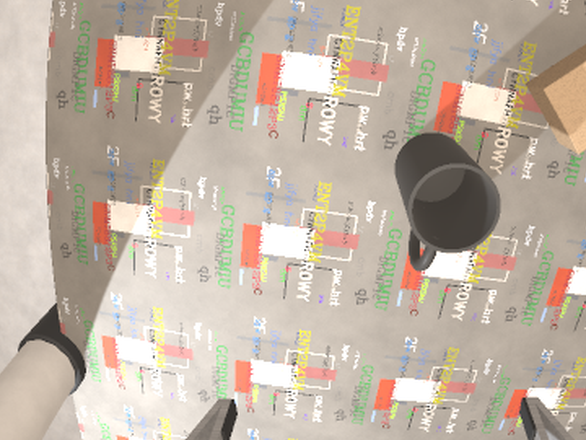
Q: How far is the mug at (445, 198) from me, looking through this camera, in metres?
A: 0.457 m
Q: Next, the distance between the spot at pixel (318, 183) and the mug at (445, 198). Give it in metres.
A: 0.118 m
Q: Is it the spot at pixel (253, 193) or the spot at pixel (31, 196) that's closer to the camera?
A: the spot at pixel (253, 193)
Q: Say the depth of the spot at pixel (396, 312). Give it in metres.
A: 0.508 m
